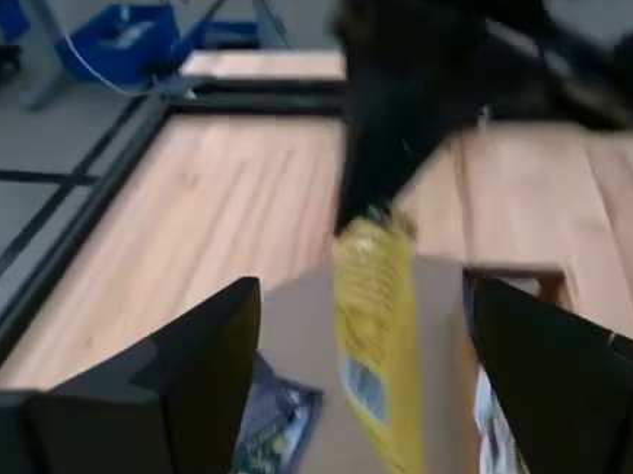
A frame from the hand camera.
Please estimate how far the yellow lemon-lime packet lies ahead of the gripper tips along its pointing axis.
2.5 cm
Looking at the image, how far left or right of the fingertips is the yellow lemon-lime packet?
right: 0.4 cm
